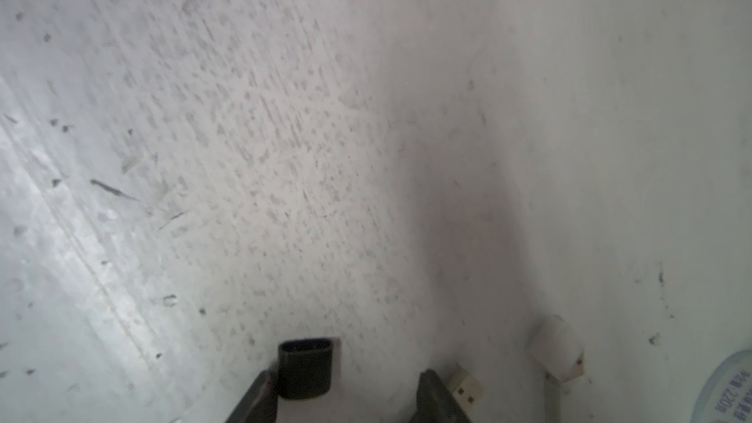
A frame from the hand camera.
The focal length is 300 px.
Q: Going straight to the black cap at (305, 370) from the white cap at (557, 340), does the wrist move toward the image's left or right side?
A: Left.
Q: If a visual-servo error is the black cap at (305, 370)'s pixel position minus the white cap at (557, 340)'s, does the x part of that error point right or left?
A: Left.
